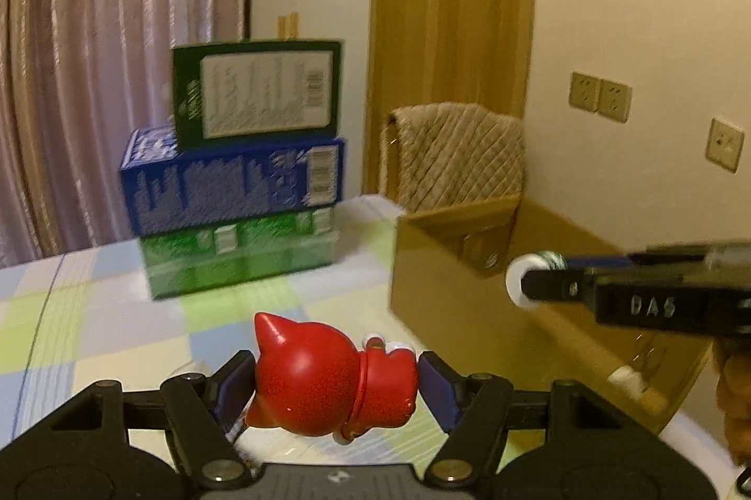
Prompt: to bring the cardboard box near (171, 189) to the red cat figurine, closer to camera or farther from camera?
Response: closer

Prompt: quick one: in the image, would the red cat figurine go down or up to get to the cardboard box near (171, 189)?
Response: up

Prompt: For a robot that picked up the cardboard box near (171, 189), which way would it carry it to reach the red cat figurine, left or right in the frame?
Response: right

